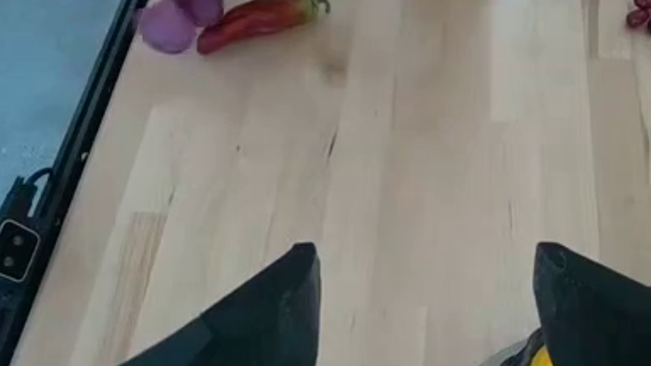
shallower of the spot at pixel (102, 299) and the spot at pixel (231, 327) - The spot at pixel (231, 327).
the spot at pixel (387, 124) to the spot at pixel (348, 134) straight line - 0.038 m.
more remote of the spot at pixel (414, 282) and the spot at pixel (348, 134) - The spot at pixel (348, 134).
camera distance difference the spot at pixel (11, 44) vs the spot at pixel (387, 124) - 0.953 m.
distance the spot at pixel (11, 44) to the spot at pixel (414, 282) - 1.407 m.
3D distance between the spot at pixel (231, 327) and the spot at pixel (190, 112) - 0.504 m.
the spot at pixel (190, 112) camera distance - 0.554 m.
